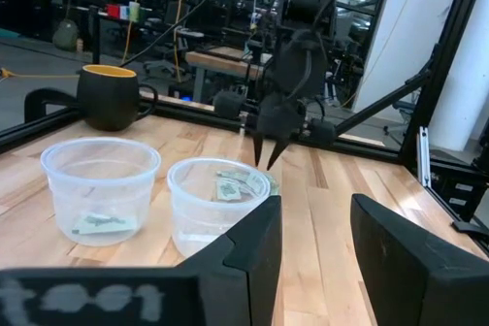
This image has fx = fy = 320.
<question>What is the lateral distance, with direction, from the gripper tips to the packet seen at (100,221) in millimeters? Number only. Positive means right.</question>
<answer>-194</answer>
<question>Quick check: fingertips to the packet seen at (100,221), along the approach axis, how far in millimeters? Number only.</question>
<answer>161</answer>
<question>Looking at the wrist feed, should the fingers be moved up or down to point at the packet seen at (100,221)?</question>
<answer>down</answer>
